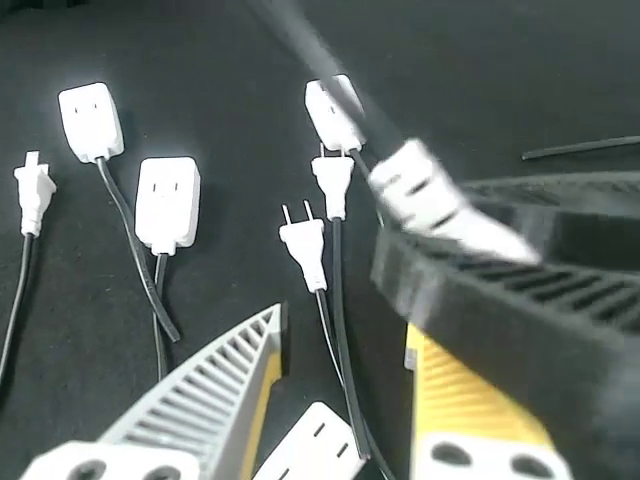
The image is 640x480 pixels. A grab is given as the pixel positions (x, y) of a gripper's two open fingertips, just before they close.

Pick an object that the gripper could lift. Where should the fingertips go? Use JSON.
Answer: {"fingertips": [[108, 208], [223, 166]]}

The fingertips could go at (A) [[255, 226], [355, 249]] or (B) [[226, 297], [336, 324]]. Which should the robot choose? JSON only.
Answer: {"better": "A", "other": "misses"}

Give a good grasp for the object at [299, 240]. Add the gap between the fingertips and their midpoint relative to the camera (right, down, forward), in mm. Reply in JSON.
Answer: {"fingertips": [[258, 253], [349, 229]], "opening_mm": 53, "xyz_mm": [-3, 4, 254]}

